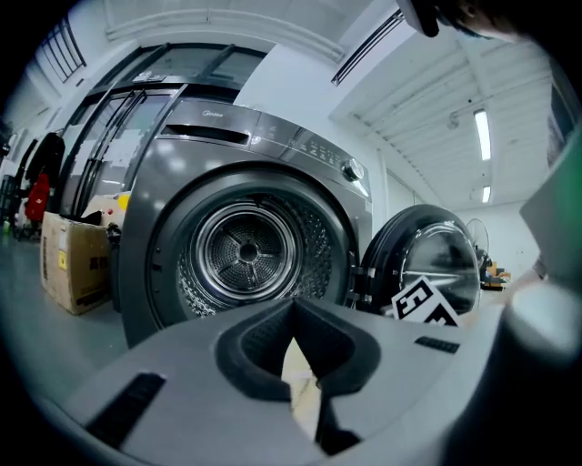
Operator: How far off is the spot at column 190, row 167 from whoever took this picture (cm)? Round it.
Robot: 19 centimeters.
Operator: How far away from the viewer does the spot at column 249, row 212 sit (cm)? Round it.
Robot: 69 centimeters.
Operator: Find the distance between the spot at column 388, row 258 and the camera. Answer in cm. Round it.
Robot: 29 centimeters.
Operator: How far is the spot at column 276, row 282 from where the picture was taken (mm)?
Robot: 730 millimeters.
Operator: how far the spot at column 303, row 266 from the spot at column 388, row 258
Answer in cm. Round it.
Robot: 48 centimeters.
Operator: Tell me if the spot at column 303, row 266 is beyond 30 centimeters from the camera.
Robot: Yep.
